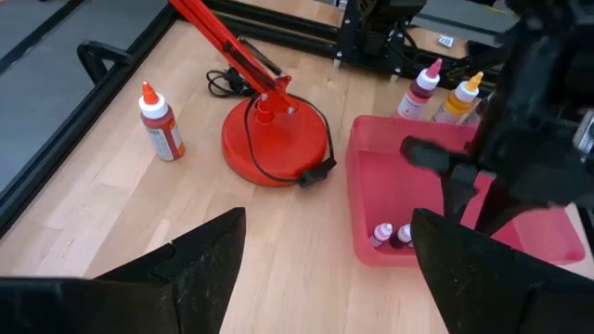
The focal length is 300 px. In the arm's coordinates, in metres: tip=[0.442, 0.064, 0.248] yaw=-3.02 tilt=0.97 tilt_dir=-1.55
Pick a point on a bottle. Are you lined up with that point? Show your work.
Bottle: at (158, 116)
Going straight down, the gripper lands at: (276, 325)
Offset right in the image ~ -0.146 m
Offset up in the image ~ 0.191 m
Image right, in the arm's axes = (cos(yaw), sin(yaw)) = (cos(-3.02), sin(-3.02)) = (-0.993, -0.121)
Image up, in the arm's axes = (-sin(yaw), cos(yaw)) = (0.121, -0.993)
Move = offset right * image right + offset up * image up = -0.146 * (-0.993, -0.121) + 0.191 * (0.121, -0.993) = (0.168, -0.172) m
Target = tip + move = (0.442, 0.064) + (0.168, -0.172) = (0.610, -0.108) m
Distance to move = sqrt(0.168**2 + (-0.172)**2) = 0.240 m
Lined up (within 0.02 m)? 0.240 >= 0.02, so no
